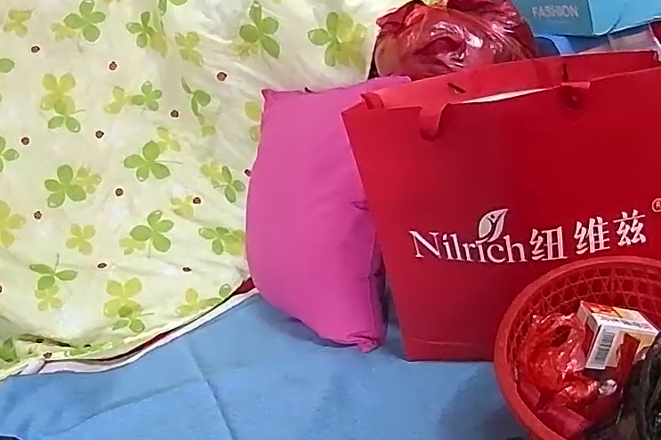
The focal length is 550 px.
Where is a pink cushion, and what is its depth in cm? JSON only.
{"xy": [313, 257], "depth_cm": 78.7}
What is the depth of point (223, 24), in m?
0.97
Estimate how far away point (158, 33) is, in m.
1.16
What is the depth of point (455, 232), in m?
0.55
